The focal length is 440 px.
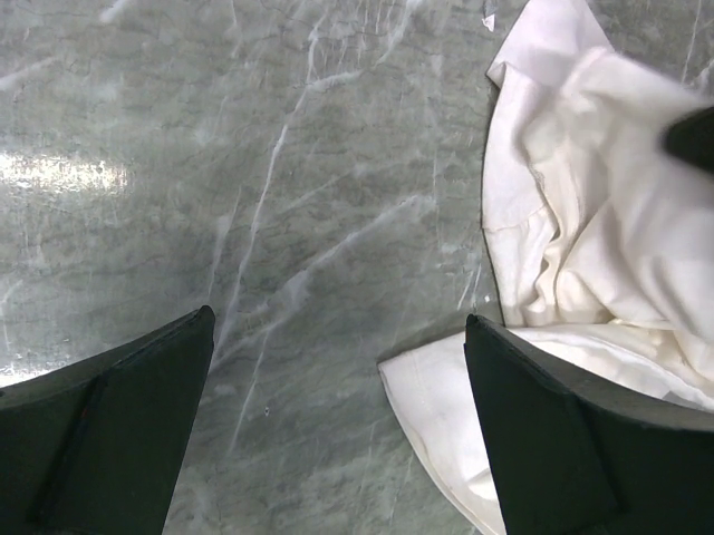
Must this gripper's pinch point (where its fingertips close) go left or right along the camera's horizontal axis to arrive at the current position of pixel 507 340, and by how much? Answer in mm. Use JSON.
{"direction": "right", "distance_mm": 46}

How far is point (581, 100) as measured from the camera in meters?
0.25

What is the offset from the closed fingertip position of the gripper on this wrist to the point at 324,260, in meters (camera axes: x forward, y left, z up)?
(0.062, 0.009, 0.023)

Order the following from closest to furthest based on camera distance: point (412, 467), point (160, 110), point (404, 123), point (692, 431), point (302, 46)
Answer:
point (692, 431) → point (160, 110) → point (302, 46) → point (404, 123) → point (412, 467)

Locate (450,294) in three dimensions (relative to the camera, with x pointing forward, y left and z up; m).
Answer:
(0.249, -0.054, -0.014)

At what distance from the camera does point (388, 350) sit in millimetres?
233

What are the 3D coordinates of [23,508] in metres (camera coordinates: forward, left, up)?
(0.069, 0.053, -0.038)

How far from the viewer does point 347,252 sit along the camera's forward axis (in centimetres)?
21.7

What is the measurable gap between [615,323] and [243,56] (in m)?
0.26

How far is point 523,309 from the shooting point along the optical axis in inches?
10.57

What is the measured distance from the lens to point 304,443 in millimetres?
215

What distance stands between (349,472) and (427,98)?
201mm

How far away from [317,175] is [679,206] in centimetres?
19.0

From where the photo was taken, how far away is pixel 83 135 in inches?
6.38

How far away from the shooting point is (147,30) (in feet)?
0.55

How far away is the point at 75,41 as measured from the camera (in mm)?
158

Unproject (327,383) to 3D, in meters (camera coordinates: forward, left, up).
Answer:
(0.218, 0.014, -0.057)

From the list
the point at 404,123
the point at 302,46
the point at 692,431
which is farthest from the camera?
the point at 404,123

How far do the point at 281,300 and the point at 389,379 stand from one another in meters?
0.07

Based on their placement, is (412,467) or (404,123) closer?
(404,123)

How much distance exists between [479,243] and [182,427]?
7.45 inches

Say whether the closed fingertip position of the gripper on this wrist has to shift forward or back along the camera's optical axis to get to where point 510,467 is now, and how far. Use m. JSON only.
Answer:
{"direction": "back", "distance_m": 0.044}

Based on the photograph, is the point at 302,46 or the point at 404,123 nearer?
the point at 302,46

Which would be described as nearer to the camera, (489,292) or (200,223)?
(200,223)

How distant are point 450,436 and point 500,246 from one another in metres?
0.12

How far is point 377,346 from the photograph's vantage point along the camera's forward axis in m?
0.23

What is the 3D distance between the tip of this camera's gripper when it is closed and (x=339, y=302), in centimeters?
6.8
